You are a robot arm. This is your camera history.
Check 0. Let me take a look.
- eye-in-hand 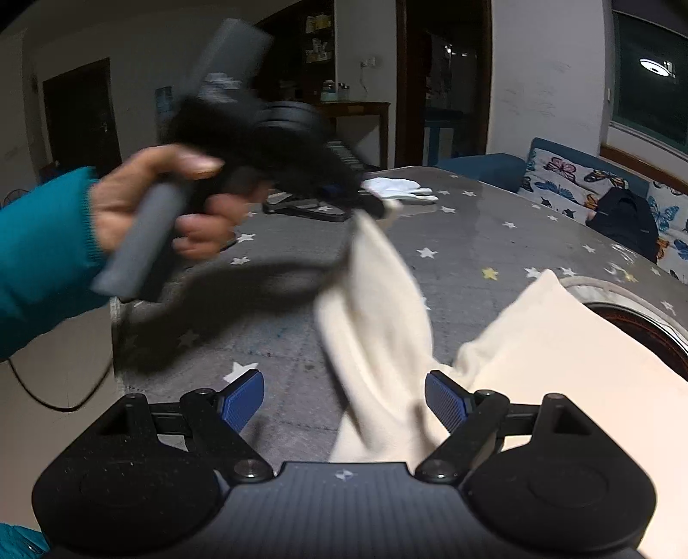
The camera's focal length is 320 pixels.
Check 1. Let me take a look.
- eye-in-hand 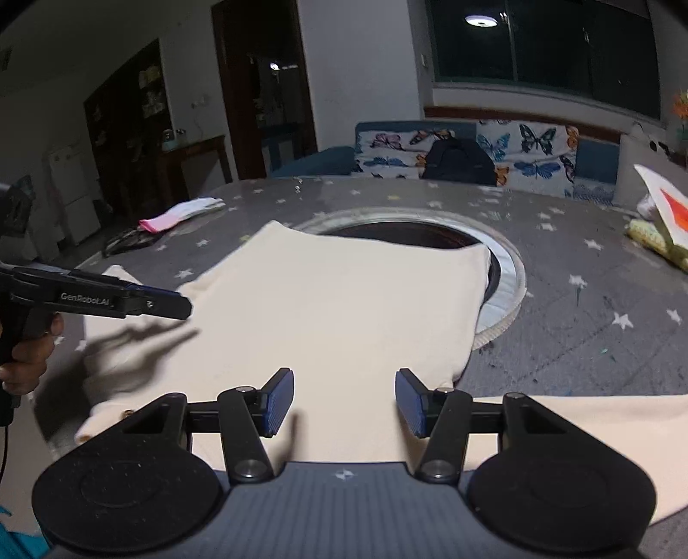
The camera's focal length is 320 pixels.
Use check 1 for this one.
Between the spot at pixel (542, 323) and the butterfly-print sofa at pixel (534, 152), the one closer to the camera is the spot at pixel (542, 323).
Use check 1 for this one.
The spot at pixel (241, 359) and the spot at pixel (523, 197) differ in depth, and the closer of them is the spot at pixel (241, 359).
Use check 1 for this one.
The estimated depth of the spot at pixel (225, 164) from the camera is 2656 mm.
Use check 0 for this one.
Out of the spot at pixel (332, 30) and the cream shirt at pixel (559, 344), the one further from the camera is the spot at pixel (332, 30).
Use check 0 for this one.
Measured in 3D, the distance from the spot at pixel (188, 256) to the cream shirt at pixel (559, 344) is 289 mm.
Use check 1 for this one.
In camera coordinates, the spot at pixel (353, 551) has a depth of 36 mm.
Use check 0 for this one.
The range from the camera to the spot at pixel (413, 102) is 2359 mm.
